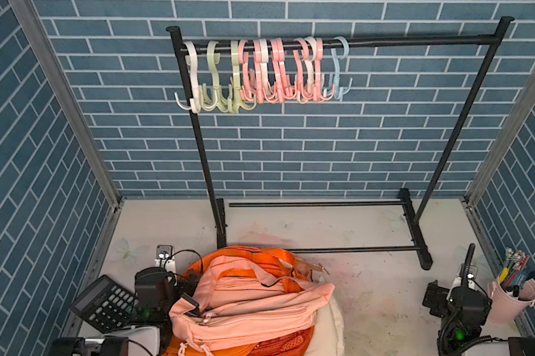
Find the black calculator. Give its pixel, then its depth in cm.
(108, 306), 95.6 cm
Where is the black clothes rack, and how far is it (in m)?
(218, 205), 1.221 m
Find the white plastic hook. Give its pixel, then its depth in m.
(194, 106), 0.724 m
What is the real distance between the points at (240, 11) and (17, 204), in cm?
64.4
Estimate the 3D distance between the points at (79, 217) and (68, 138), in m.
0.217
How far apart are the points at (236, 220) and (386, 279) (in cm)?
48.2
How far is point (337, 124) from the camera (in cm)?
106.1
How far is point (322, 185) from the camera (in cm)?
123.1
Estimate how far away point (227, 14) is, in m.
0.835
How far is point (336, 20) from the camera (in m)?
0.848
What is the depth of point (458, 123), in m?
0.875
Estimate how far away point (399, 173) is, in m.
1.190
